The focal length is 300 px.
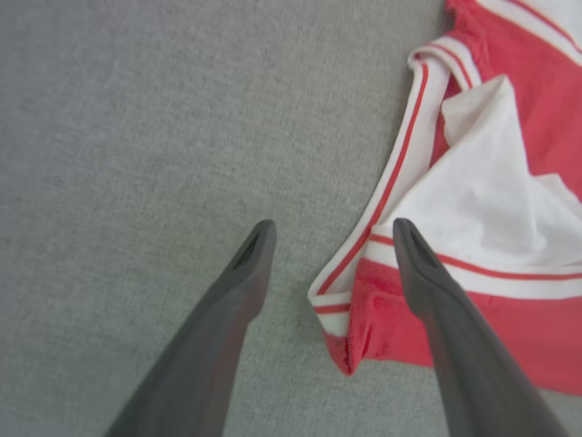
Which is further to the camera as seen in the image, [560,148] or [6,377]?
[560,148]

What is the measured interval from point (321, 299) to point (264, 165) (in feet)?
0.21

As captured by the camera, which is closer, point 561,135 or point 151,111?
point 151,111

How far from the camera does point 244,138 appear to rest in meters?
0.14

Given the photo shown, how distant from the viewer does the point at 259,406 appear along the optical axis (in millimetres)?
135

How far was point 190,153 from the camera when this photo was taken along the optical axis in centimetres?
13.4

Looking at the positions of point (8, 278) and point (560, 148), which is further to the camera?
point (560, 148)

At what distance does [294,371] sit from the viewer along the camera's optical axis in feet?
0.45

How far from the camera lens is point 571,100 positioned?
166mm

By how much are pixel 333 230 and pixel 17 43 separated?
0.16 metres

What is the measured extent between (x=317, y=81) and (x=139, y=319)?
0.444ft

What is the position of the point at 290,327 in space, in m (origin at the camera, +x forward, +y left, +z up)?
(0.137, 0.000, -0.050)

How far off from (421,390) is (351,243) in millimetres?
87

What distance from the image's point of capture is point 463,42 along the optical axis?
0.14 meters

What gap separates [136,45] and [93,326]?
0.402ft

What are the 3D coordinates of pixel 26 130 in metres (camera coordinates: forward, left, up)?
(0.127, 0.109, 0.036)

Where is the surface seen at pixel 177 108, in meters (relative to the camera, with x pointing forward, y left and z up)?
(0.135, 0.050, 0.049)

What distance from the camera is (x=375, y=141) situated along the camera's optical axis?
14.7cm

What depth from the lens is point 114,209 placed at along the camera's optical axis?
129mm

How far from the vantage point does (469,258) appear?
0.456 feet

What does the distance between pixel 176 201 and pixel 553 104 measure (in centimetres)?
22.6
